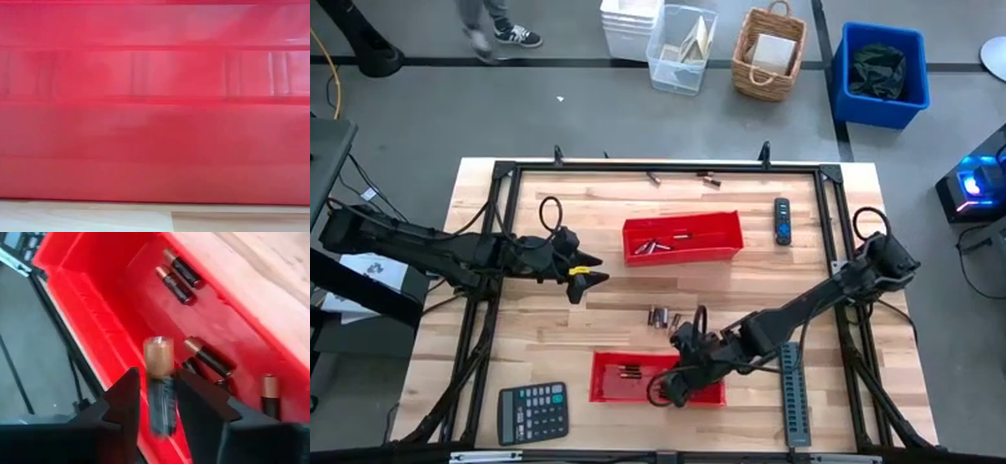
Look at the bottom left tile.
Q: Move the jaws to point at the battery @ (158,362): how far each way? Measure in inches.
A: Left: 0.1 in, up: 0.4 in.
